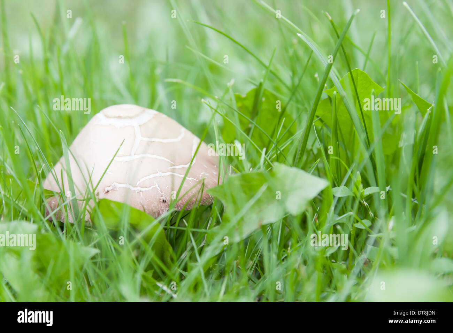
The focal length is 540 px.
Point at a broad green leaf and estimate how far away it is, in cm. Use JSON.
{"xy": [263, 198], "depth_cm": 21.8}
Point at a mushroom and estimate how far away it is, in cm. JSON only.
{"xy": [136, 162], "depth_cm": 24.5}
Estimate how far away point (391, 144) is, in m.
0.262
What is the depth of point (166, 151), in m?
0.253
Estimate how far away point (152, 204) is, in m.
0.236
